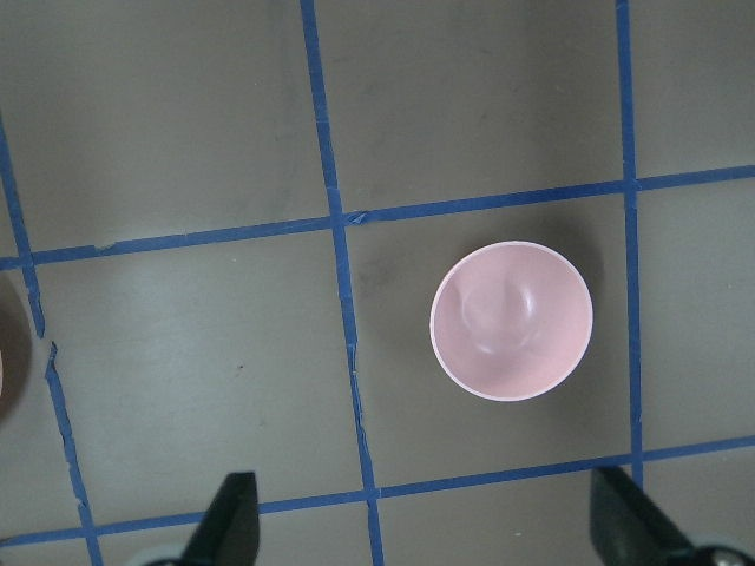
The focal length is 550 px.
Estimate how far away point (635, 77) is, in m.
0.42
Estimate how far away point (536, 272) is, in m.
0.43
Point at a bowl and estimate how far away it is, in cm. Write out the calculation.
Position in the image: (510, 322)
Endpoints: (511, 242), (511, 401)
Size in pixels = 401 - 242 = 159 px
Real size: about 12.0 cm
Distance = focal length * real size / size in pixels = 550 * 12.0 / 159 = 41.5 cm
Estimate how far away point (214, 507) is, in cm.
12.5
